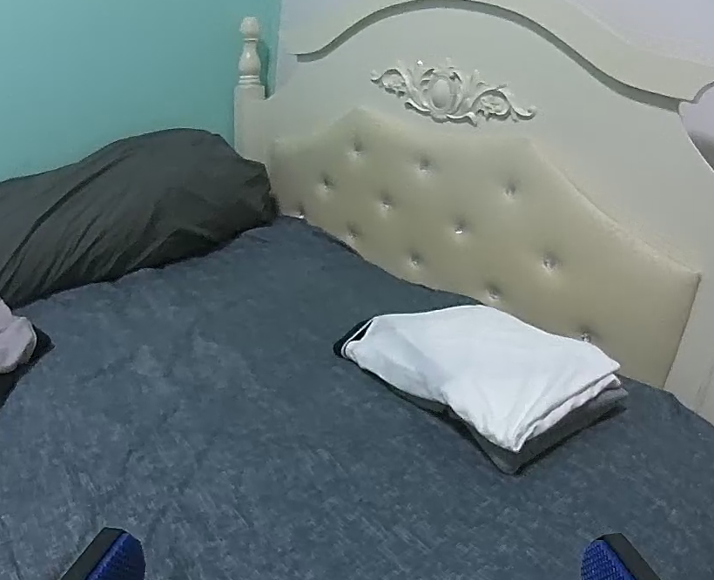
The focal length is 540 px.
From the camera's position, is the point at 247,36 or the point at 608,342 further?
the point at 247,36

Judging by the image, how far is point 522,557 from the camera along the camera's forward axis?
49.6cm

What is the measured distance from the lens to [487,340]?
30.22 inches

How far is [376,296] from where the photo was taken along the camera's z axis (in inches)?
41.18

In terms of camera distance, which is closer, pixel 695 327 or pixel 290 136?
pixel 695 327

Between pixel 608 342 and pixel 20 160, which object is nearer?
pixel 608 342

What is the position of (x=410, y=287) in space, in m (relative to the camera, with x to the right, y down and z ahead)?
(0.108, -0.005, 1.079)

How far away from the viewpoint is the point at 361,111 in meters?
1.11

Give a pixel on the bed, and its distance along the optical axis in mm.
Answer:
[273,522], 552 mm

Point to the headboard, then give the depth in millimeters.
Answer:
(491,199), 930 millimeters

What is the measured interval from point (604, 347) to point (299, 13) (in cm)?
116.4

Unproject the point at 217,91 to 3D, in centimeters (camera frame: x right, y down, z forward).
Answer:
(-38.7, -56.7, 140.7)

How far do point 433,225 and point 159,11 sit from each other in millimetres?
916

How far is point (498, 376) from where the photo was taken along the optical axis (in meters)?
0.68

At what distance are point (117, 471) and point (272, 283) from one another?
566mm

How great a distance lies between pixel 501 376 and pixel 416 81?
2.019 ft

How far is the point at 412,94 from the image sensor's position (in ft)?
3.33

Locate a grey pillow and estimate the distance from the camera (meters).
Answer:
(82, 208), 1.032 meters

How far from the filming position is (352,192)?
3.908 feet

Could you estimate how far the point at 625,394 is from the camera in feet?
2.25
